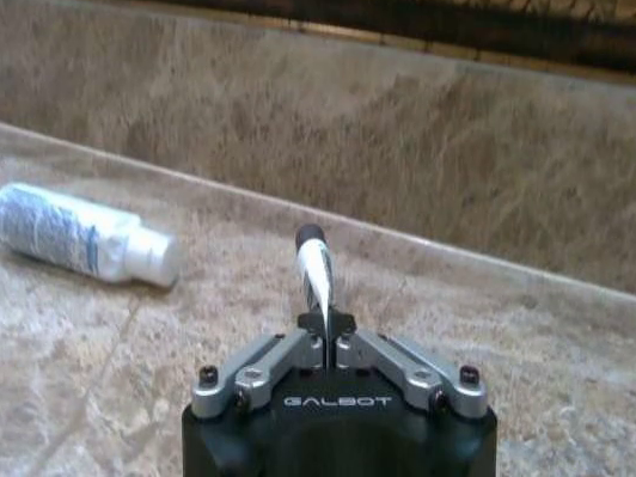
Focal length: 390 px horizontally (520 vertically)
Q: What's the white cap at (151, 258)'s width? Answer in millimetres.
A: roughly 35 millimetres
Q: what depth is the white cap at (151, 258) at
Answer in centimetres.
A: roughly 26.2 centimetres
